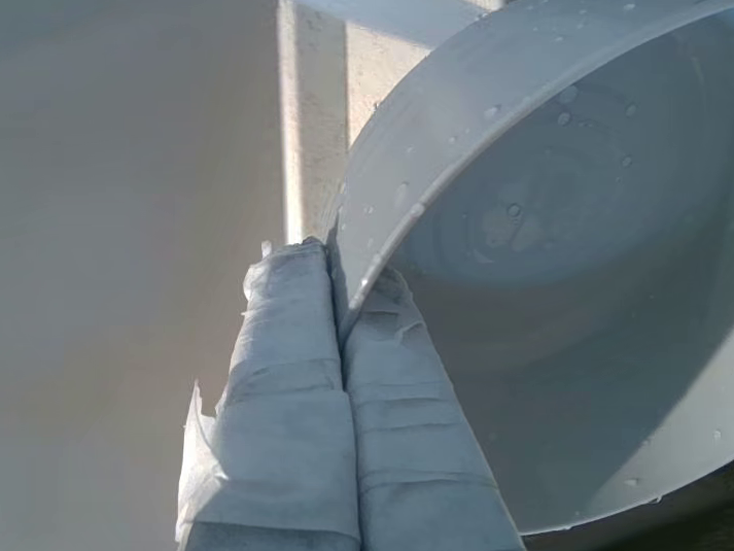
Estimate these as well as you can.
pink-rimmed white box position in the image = not in this picture
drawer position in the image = not in the image
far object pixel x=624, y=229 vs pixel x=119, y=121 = pixel x=119, y=121
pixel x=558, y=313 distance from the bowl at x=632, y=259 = 0.9 inches
